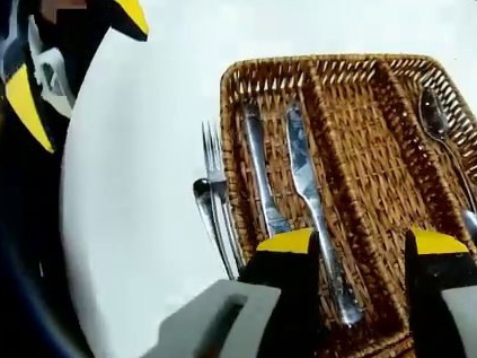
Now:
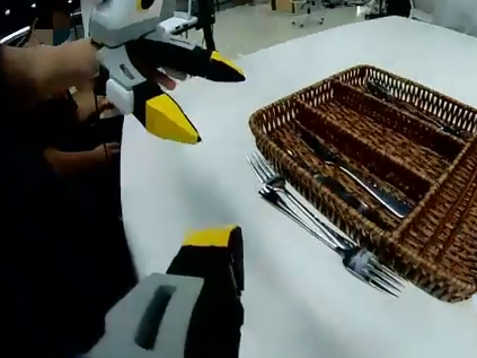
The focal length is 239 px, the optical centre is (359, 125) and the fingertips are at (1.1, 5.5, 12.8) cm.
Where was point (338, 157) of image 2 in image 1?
[319, 190]
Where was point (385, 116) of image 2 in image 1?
[414, 154]
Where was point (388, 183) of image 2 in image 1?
[357, 272]
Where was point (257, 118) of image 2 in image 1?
[240, 71]
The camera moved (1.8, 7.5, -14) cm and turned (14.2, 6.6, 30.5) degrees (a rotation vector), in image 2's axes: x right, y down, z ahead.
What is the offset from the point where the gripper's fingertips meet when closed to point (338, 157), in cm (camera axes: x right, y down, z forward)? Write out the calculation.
Match in image 1: (319, 190)
Lens distortion: small
With the camera's turn undone = (319, 190) rotated by (-14.2, -6.6, -30.5) degrees = (346, 280)
Disparity in y = 280 - 157 = 123 px
Pixels from centre = 280 - 125 = 155 px
Depth = (focal length * move down - pixels from centre * move ahead) / disparity = (239 * 7.5 - 155 * (-14)) / 123 = (1792.5 - (-2170)) / 123 = 3962.5 / 123 = 32.2 cm
Right of the camera = (x - centre x) * depth / focal length = (338 - 359) * 32.2 / 239 = -2.8 cm
Down from the camera = (y - centre y) * depth / focal length = (157 - 125) * 32.2 / 239 = 4.3 cm
From the fingertips = (right, down, depth) - fingertips = (-2.8, 4.3, 32.2) - (1.1, 5.5, 12.8) = (-3.9, -1.2, 19.4) cm
Would closing now pinch that exact spot? no
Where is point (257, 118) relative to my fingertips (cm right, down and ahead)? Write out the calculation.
Match in image 1: (240, 71)
Lens distortion: large, but it mostly cancels out here
With the camera's turn undone = (240, 71) rotated by (-14.2, -6.6, -30.5) degrees = (207, 207)
Disparity in y = 207 - 118 = 89 px
Pixels from centre = 207 - 125 = 82 px
Depth = (focal length * move down - pixels from centre * move ahead) / disparity = (239 * 7.5 - 82 * (-14)) / 89 = (1792.5 - (-1148)) / 89 = 2940.5 / 89 = 33.0 cm
Right of the camera: about -15.1 cm
Down from the camera: about -1.1 cm
From the fingertips = (right, down, depth) - fingertips = (-15.1, -1.1, 33.0) - (1.1, 5.5, 12.8) = (-16.2, -6.6, 20.2) cm
Would closing now pinch that exact spot? no
